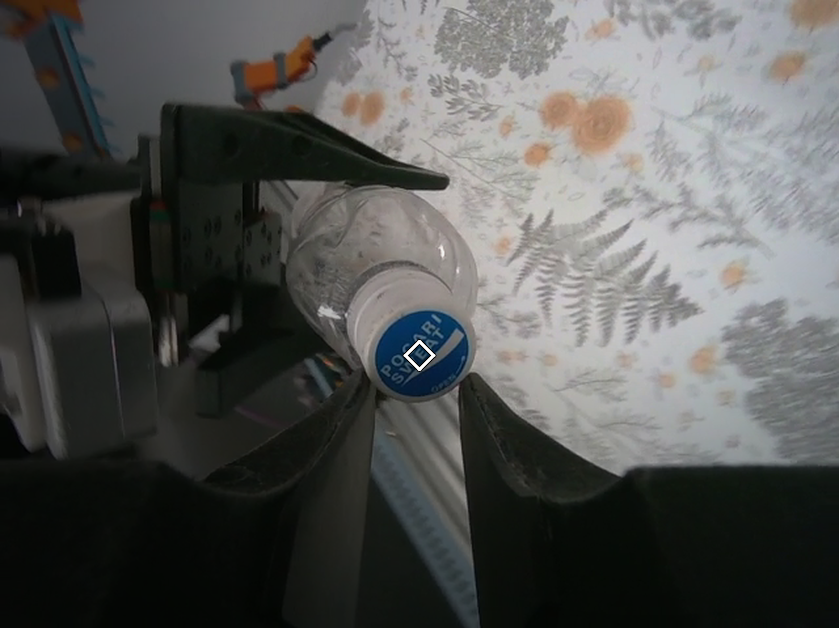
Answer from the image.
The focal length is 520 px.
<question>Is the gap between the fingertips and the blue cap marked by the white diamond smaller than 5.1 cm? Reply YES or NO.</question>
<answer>YES</answer>
